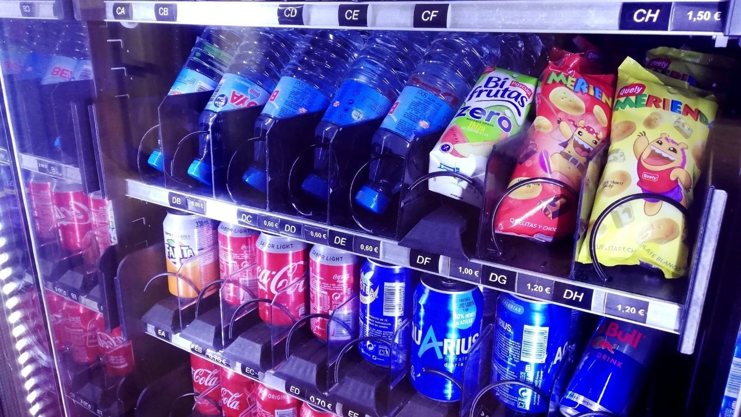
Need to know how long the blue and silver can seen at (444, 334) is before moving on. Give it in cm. Roughly 12.1 cm.
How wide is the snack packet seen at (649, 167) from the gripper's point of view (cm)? Maybe 7.9 cm.
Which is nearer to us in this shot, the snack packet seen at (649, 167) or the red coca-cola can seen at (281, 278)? Pretty sure it's the snack packet.
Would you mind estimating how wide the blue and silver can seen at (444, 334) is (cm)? I'd say 6.5 cm.
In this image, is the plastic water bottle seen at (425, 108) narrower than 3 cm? No
